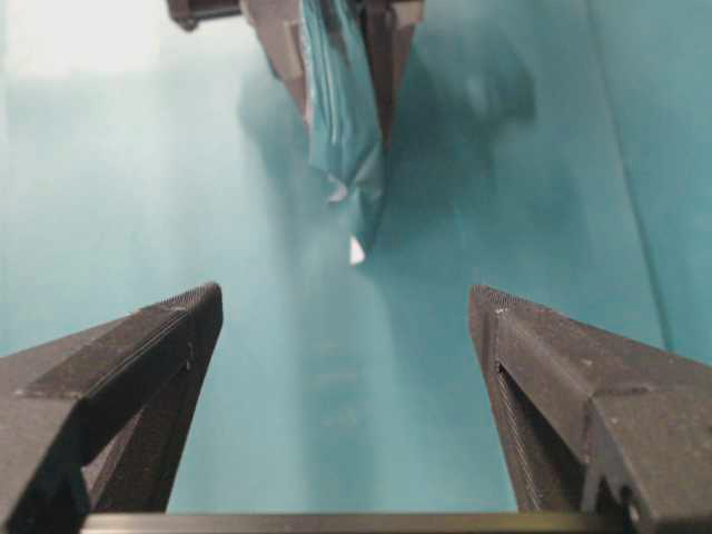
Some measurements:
Are the camera and the point at [545, 177] separated by more than 880 mm? Return a boolean.
Answer:
false
What's the camera's distance to the point at [325, 81], in mm? Leave out the unit.
Answer:
216
Can you tell how far the point at [374, 149] is from the camera, in mm? Leave out the unit.
Answer:
265
